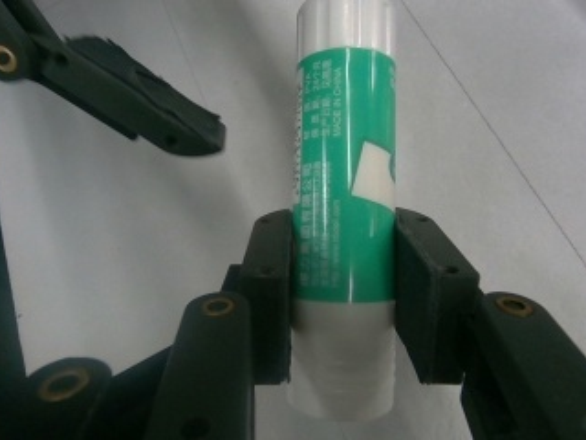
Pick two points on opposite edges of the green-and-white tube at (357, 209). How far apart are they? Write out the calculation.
Actual span ~ 1.9 cm
Opposite edges: (293, 209), (392, 210)
Span in the image = sqrt((392 - 293)**2 + (210 - 209)**2) = 99 px
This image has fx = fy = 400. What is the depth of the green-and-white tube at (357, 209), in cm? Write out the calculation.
Distance from the camera = focal length * actual span / span in the image = 400 * 1.9 / 99 = 7.7 cm
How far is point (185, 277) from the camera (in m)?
0.153
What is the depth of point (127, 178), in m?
0.170
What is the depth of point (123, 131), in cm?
9.7
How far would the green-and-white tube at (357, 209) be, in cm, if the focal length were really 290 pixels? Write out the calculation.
Distance from the camera = focal length * actual span / span in the image = 290 * 1.9 / 99 = 5.6 cm
